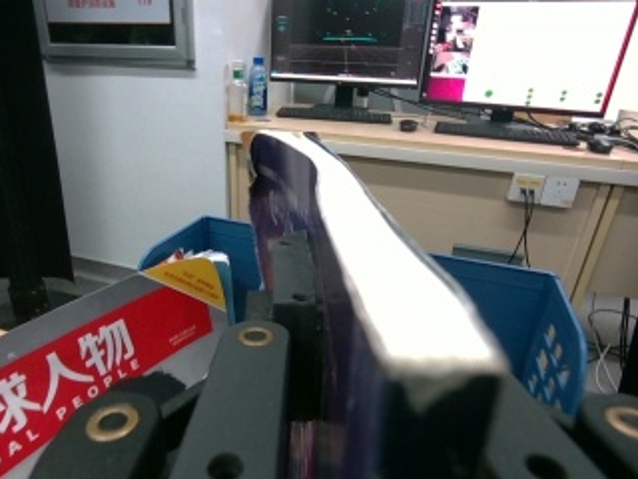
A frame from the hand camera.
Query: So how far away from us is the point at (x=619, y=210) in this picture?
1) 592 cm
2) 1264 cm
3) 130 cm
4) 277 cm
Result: 3
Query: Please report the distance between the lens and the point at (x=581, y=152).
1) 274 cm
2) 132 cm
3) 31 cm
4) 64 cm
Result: 2
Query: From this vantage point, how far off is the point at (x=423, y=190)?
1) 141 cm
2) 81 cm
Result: 1
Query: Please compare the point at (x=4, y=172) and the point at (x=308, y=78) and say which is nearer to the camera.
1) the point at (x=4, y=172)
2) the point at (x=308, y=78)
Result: 1
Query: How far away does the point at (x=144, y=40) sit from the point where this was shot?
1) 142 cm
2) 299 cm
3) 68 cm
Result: 1
